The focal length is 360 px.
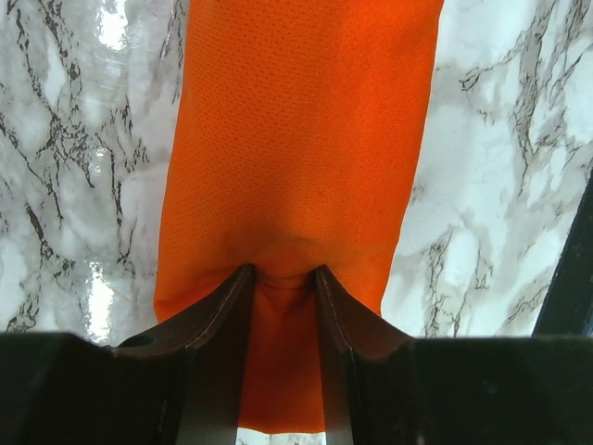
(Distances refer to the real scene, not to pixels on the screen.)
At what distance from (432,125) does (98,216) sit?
156mm

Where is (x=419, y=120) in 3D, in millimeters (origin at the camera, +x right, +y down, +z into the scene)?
(44, -38, 131)

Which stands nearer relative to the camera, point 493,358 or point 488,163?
point 493,358

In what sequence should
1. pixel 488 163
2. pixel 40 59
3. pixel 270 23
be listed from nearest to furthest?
1. pixel 270 23
2. pixel 40 59
3. pixel 488 163

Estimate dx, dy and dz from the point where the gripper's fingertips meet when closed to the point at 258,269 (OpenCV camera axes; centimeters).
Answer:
(-0.8, -0.4, -1.9)

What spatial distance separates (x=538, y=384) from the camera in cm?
3.0

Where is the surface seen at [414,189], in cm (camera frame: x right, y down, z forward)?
(5.9, -1.9, 18.6)

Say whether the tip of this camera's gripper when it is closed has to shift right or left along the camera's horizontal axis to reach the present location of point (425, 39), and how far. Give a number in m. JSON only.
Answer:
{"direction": "right", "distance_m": 0.050}

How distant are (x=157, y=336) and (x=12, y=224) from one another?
0.090 metres

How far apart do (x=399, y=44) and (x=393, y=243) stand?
7.3 cm

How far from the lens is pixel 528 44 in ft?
0.618

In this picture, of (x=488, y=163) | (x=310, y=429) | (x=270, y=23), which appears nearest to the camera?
(x=270, y=23)

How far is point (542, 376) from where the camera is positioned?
31 millimetres

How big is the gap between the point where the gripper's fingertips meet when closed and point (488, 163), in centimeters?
13.5

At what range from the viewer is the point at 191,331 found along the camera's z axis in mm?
80

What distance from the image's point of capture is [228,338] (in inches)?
3.66

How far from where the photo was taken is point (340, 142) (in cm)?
11.5

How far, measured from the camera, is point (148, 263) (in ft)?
0.483

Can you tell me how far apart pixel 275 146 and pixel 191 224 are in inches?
1.54

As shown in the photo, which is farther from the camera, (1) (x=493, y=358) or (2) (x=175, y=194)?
(2) (x=175, y=194)

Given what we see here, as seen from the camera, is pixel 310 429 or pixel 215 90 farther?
pixel 310 429

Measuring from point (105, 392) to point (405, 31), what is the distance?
0.409 ft

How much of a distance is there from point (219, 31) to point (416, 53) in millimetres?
66

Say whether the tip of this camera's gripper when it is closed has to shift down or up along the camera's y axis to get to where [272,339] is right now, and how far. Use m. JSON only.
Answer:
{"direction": "down", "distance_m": 0.023}

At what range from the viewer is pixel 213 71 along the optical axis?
10.2 centimetres

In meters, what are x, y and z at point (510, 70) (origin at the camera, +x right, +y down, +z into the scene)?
(0.111, -0.082, 0.189)

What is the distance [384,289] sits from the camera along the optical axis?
162 mm
